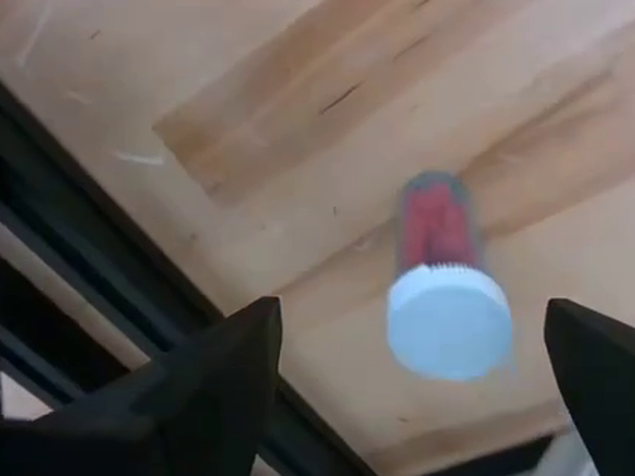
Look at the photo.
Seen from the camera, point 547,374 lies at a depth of 7 inches.
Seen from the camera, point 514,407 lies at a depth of 8 inches.
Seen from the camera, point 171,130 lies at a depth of 6 inches.
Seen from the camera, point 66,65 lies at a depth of 6 inches.
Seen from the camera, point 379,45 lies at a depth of 5 inches.
